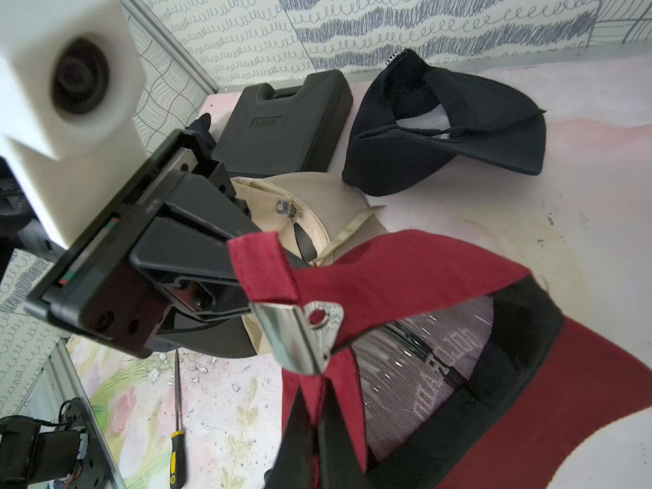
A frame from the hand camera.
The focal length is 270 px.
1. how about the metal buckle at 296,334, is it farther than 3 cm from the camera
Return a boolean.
True
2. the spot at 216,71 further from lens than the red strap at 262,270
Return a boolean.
True
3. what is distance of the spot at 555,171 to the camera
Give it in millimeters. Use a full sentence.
Along the camera's viewing axis, the spot at 555,171 is 296 mm out.
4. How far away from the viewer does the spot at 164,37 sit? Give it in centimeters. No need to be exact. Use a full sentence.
The camera is separated from the spot at 164,37 by 65 cm.
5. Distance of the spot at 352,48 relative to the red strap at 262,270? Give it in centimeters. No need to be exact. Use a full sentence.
The real-world distance between the red strap at 262,270 and the spot at 352,48 is approximately 52 cm.
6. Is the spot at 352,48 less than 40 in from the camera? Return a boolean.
True
